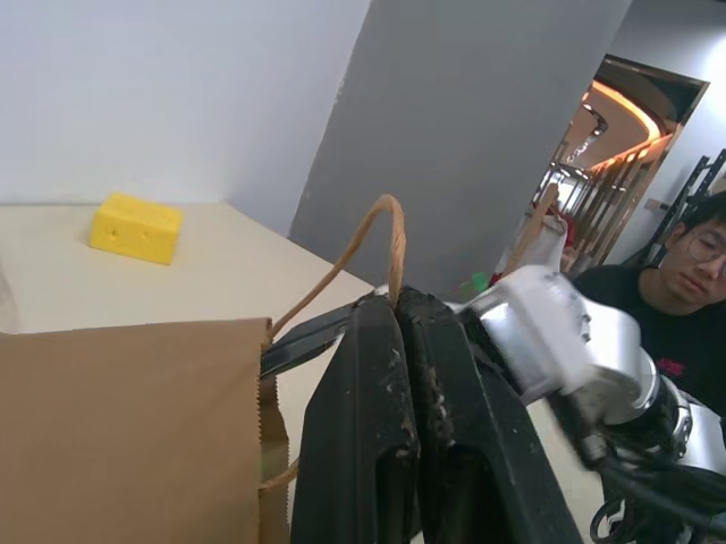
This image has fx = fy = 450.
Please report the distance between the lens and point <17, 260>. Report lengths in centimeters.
From where the picture was taken, point <17, 260> is about 44.9 centimeters away.
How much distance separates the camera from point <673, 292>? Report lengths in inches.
The depth of point <673, 292> is 33.1 inches.
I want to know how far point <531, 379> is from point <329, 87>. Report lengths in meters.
Measured point to point, point <531, 379> and point <329, 87> are 0.910 meters apart.
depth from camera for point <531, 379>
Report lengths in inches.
The camera is separated from point <531, 379> by 5.9 inches.
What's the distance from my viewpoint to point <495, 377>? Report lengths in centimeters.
The depth of point <495, 377> is 6.9 centimeters.
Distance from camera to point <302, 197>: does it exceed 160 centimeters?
nope
